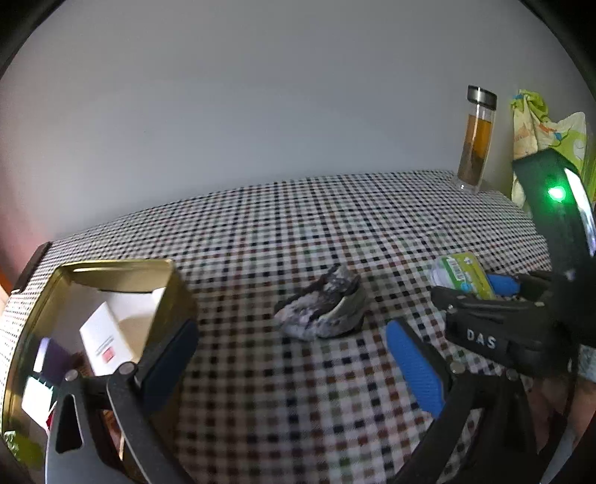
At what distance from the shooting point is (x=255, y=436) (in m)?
0.107

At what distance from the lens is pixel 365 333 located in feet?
0.527

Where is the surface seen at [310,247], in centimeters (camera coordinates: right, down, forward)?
(2.0, -0.7, 24.0)

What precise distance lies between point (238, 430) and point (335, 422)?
62 mm

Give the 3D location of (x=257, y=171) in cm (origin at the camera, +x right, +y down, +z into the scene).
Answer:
(-5.8, -14.0, 36.6)

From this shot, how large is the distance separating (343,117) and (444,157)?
259 mm

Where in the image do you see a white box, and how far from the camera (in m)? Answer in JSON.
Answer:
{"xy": [105, 343], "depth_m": 0.120}

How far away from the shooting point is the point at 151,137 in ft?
0.943

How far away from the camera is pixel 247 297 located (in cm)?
19.5

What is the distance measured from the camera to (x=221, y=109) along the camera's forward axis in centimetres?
28.7

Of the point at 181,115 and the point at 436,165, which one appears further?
the point at 436,165

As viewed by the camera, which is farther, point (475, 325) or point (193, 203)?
point (193, 203)

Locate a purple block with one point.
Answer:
(52, 356)

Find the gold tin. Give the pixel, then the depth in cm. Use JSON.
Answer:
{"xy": [123, 270], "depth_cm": 17.2}

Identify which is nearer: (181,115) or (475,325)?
(475,325)

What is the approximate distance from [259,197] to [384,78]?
30.2 centimetres

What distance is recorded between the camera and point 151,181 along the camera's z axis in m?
0.336

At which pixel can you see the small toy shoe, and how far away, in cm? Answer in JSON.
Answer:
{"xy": [323, 309], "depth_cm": 14.5}

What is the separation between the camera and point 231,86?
264mm

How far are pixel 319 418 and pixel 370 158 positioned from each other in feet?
1.324

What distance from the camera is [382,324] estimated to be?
164 mm
